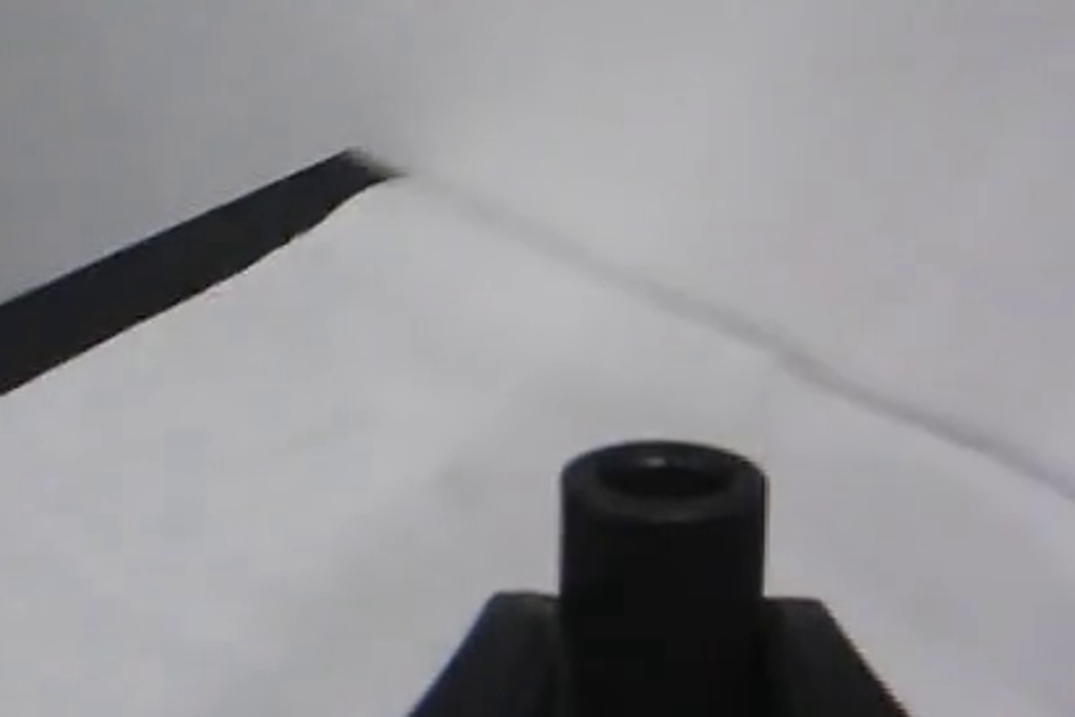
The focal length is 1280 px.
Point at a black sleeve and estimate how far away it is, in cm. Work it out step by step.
Position in the image: (664, 548)
Endpoints: (562, 663), (768, 660)
Size in pixels = √((768 − 562)² + (663 − 660)²) = 206 px
Real size ≈ 1.7 cm
Distance = focal length × real size ÷ size in pixels = 1280 × 1.7 ÷ 206 = 10.6 cm
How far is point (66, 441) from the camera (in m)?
0.53
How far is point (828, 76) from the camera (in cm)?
60.2
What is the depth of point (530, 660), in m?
0.10
